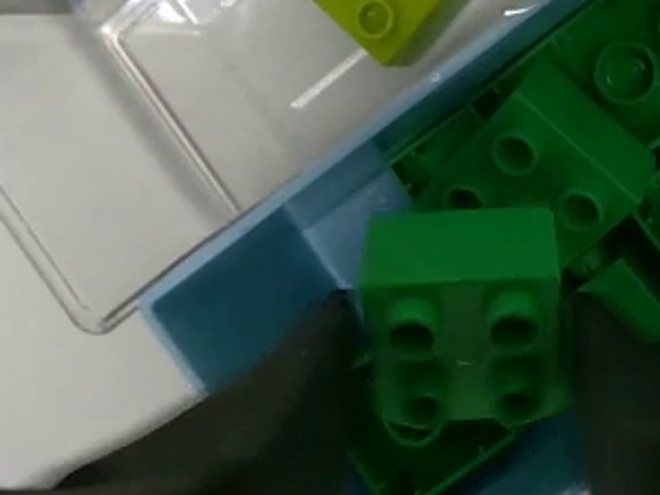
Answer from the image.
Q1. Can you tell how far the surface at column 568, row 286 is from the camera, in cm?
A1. 17.3 cm.

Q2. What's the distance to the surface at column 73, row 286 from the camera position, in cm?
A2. 26.9 cm.

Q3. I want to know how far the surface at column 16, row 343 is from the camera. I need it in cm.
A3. 28.2 cm.

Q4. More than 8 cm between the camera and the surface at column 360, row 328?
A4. Yes.

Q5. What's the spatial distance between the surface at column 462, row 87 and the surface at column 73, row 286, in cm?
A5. 15.2 cm.

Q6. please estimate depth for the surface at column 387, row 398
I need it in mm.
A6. 138 mm.

